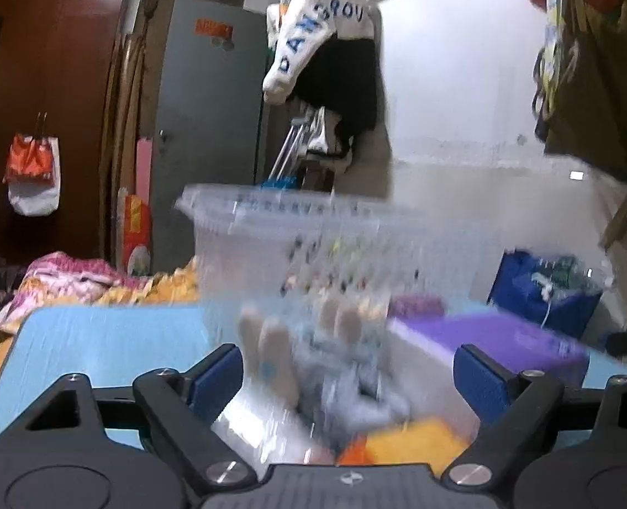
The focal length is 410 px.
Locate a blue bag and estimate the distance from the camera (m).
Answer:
(540,290), 0.771 m

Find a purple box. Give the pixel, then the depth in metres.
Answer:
(490,339), 0.246 metres

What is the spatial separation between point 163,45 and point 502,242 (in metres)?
2.445

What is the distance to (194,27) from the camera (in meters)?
2.396

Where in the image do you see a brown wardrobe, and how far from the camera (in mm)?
[49, 97], 1878 mm

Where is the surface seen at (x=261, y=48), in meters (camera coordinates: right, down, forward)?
(-0.394, -1.455, 2.645)

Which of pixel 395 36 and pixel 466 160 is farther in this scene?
pixel 395 36

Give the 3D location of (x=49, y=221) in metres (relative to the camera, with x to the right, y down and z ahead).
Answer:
(-1.538, -0.192, 2.036)

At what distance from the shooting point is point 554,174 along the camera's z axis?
2.850ft

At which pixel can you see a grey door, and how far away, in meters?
(204,120), 2.603 meters

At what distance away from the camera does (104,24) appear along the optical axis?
1898 millimetres

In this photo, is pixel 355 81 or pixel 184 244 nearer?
pixel 355 81

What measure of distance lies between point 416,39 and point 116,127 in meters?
1.933

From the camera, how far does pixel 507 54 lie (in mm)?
968

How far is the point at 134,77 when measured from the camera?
240.2 centimetres

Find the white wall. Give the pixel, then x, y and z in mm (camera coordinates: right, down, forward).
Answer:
(478, 63), at (484, -576, 1068)

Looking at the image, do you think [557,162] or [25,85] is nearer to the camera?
[557,162]

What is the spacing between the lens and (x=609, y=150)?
0.581m

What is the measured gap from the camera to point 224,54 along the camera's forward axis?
2538 millimetres

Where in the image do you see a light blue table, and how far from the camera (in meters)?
(88,339), 0.322 meters

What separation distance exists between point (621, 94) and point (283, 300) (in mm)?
697

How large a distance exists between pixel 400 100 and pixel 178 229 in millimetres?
1817

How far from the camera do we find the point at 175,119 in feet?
8.246
